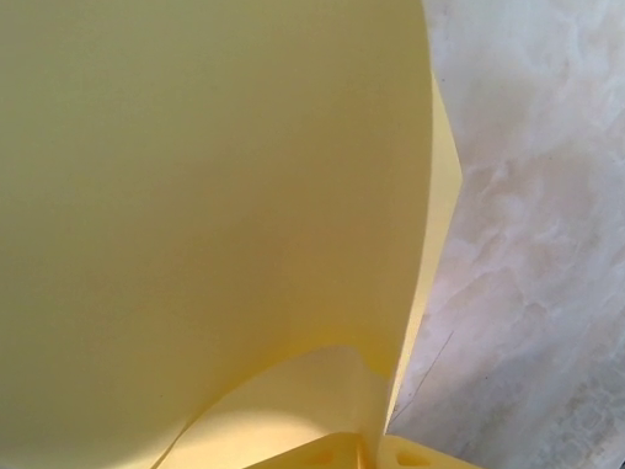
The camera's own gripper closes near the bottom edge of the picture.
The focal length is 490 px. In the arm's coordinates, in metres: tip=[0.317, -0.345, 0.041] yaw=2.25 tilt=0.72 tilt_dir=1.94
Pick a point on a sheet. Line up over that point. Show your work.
Sheet: pixel (198, 188)
Where the gripper would land: (303, 388)
Error right in the image ≈ -0.012 m
Error up in the image ≈ 0.051 m
Image right, in the arm's axes = (cos(yaw), sin(yaw)) = (cos(2.25), sin(2.25)) = (-0.628, 0.778)
Image up, in the arm's axes = (-sin(yaw), cos(yaw)) = (-0.778, -0.628)
Move = error right × image right + error up × image up = -0.012 × (-0.628, 0.778) + 0.051 × (-0.778, -0.628) = (-0.032, -0.041) m
Goal = tip + move = (0.317, -0.345) + (-0.032, -0.041) = (0.285, -0.386) m
Length of the move = √((-0.032)² + (-0.041)²) = 0.052 m
Lined up already (within 0.02 m)? 0.052 ≥ 0.02, so no
